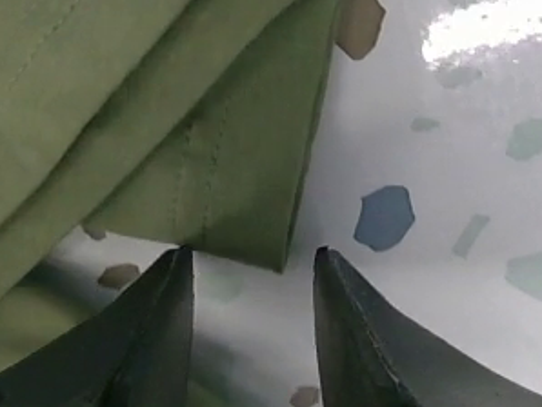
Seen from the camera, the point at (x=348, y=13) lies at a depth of 13.2 cm.
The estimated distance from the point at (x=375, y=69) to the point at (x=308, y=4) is 2.3 cm.
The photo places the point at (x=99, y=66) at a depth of 11.5 cm.
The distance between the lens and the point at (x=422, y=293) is 15.8 cm.
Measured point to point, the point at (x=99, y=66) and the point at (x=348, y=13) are 4.7 cm apart.
